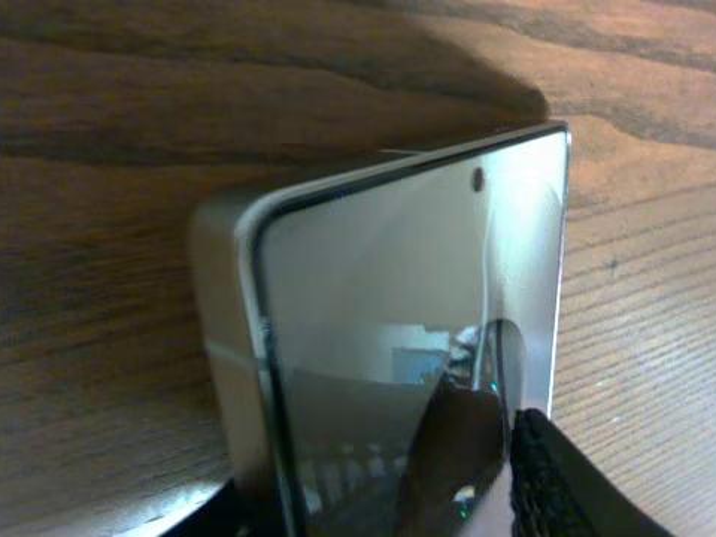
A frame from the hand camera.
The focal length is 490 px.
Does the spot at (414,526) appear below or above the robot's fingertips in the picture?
below
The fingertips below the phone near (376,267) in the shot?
yes
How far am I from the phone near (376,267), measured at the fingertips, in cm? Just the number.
4.5
